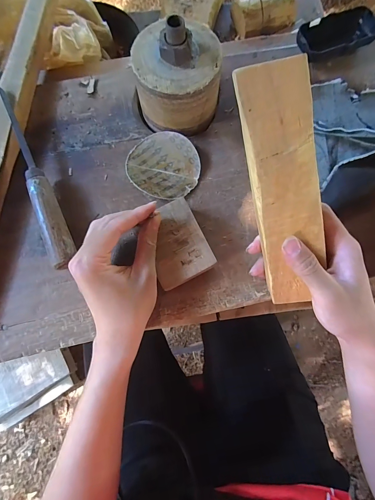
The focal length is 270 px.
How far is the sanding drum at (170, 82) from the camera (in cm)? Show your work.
Opposite edges: (176, 14), (176, 132)
True span ≈ 13.8 cm
Span in pixels = 132 - 14 = 118 px
Depth = focal length · true span / span in pixels = 270 · 13.8 / 118 = 31.6 cm
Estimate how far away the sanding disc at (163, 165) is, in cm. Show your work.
Opposite edges: (125, 165), (201, 165)
True span ≈ 9.5 cm
Span in pixels = 201 - 125 = 76 px
Depth = focal length · true span / span in pixels = 270 · 9.5 / 76 = 33.8 cm
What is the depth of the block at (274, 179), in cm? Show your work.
Opposite edges: (267, 61), (307, 302)
True span ≈ 20.9 cm
Span in pixels = √((307 - 267)² + (302 - 61)²) = 244 px
Depth = focal length · true span / span in pixels = 270 · 20.9 / 244 = 23.1 cm
